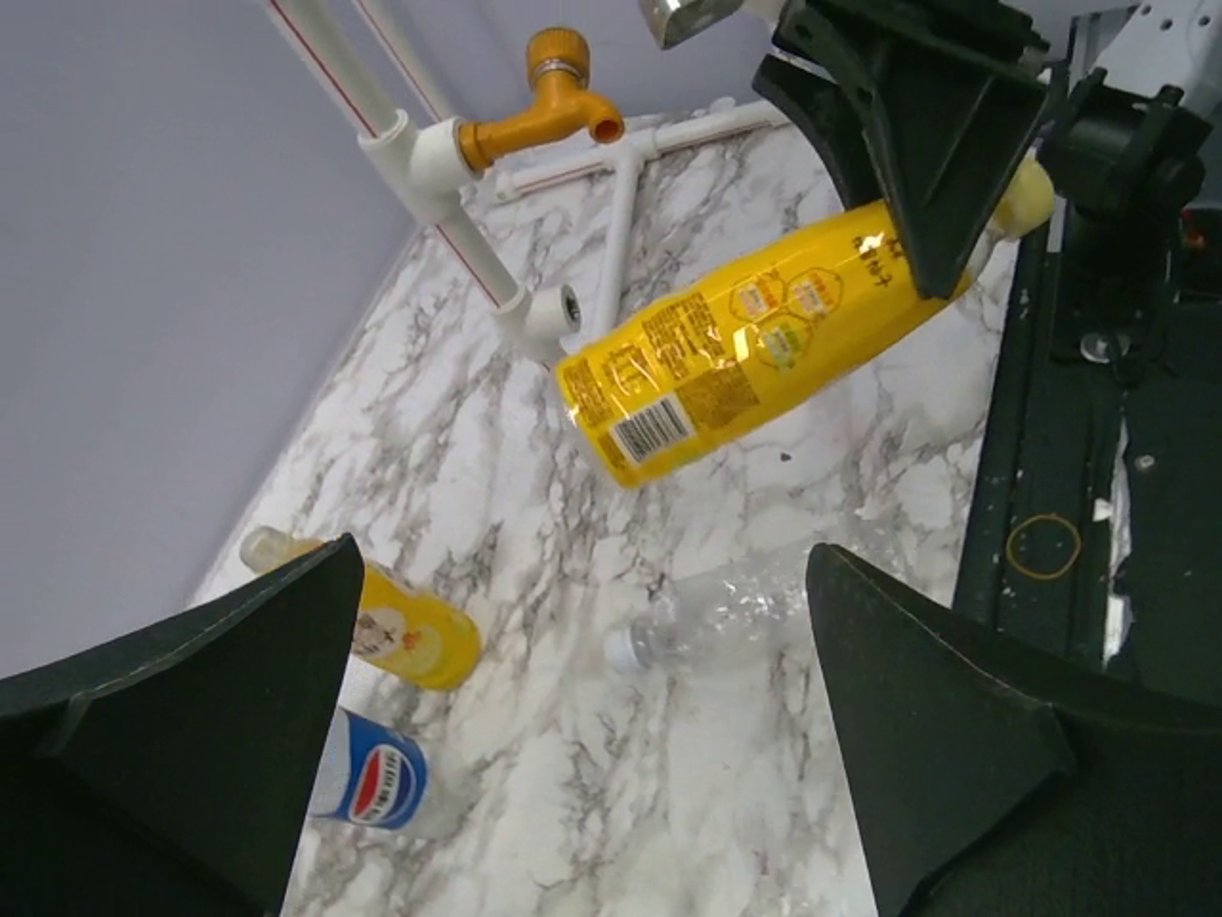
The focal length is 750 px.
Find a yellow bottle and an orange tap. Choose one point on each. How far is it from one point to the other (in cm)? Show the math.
Yellow bottle: at (732, 352), depth ≈ 30.4 cm
Orange tap: at (566, 106), depth ≈ 42.2 cm
Offset across the image ≈ 17.5 cm
Depth offset = 42.2 − 30.4 = 11.8 cm
Total distance = √(offset across the image² + depth offset²) = √(17.5² + 11.8²) = 21.1 cm
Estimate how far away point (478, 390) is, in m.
0.780
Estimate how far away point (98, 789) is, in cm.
7.7
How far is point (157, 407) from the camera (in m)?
0.741
